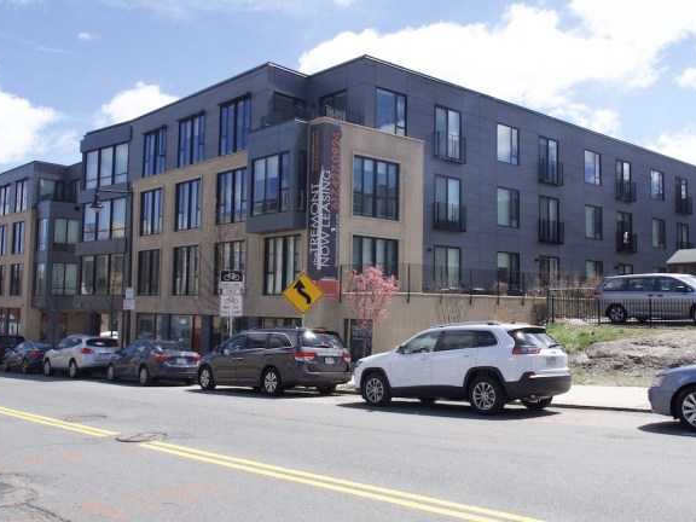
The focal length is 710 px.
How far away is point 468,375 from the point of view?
513 inches

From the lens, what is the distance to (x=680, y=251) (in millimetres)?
39620

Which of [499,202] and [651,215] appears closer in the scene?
[499,202]

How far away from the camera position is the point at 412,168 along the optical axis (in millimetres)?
29611

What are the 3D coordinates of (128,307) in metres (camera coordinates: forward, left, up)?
(27.86, 8.55, -1.81)

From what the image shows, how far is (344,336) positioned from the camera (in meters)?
25.8

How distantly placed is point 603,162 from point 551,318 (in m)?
17.8

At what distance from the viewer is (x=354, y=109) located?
2904 centimetres

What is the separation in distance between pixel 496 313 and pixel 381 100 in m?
9.99

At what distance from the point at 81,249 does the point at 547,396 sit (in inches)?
1419

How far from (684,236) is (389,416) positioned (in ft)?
133

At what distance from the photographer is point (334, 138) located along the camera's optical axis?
2674 centimetres

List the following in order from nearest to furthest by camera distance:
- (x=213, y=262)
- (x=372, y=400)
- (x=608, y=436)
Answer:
1. (x=608, y=436)
2. (x=372, y=400)
3. (x=213, y=262)

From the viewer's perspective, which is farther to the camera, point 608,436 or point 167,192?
point 167,192

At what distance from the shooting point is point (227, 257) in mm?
31939

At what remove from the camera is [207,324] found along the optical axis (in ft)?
107

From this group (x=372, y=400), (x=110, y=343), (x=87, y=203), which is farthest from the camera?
(x=87, y=203)

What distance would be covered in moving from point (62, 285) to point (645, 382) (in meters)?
42.0

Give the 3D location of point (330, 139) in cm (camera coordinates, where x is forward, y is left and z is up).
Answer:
(2666, 66, 458)

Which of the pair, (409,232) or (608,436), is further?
(409,232)

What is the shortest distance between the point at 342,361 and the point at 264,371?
1.99 m

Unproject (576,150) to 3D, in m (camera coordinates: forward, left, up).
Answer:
(39.08, -12.82, 6.19)

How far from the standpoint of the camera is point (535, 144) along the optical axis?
36.6 metres
